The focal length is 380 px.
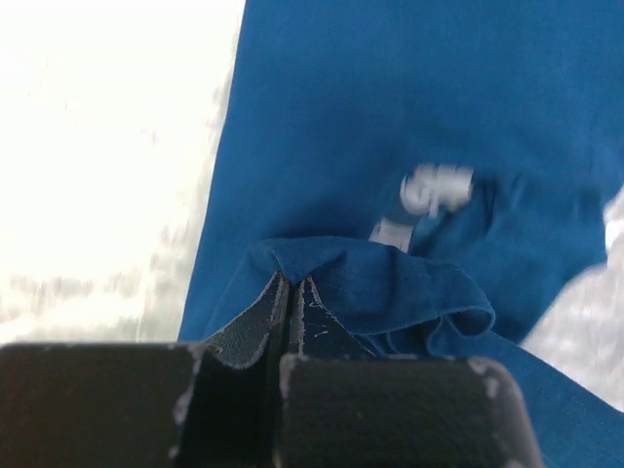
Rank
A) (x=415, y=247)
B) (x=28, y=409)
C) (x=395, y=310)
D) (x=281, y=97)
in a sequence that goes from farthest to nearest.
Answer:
(x=415, y=247)
(x=281, y=97)
(x=395, y=310)
(x=28, y=409)

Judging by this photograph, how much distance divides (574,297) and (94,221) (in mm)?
301

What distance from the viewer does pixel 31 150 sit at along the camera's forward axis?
0.533ft

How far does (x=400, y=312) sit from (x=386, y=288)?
0.012 meters

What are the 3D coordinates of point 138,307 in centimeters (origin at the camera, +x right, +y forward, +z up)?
(-9.0, 19.9, -3.7)

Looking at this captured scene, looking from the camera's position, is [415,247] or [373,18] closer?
[373,18]

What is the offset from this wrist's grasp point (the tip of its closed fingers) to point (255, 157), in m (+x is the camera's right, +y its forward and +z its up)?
(-0.020, 0.028, 0.054)

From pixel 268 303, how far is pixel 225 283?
0.091 m

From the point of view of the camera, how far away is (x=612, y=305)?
0.894 ft

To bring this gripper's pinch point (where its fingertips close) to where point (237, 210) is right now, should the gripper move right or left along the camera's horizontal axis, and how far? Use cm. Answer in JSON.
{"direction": "left", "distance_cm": 2.9}

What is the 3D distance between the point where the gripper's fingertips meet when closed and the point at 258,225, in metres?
0.048

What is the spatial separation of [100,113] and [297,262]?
10.8 centimetres

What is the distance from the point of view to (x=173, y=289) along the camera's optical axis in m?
0.199

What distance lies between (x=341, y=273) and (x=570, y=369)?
24.7cm

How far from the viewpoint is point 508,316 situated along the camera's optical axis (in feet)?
0.746

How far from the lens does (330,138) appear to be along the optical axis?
0.179 metres

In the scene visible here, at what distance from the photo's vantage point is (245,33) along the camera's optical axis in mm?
160

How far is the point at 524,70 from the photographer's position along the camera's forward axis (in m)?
0.184

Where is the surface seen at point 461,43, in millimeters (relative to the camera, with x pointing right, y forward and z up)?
(70, 175, 90)

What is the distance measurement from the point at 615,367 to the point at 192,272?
0.331m

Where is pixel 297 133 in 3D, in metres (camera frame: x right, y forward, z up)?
(-0.006, 0.176, 0.048)

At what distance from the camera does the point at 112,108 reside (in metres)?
0.163

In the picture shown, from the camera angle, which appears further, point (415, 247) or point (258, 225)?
point (415, 247)

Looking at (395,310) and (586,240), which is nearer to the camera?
(395,310)

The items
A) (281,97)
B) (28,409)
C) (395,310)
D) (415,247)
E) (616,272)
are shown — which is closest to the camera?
(28,409)

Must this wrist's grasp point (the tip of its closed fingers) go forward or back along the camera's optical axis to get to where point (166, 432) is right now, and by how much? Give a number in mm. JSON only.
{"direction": "back", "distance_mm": 119}

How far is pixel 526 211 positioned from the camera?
20.4cm
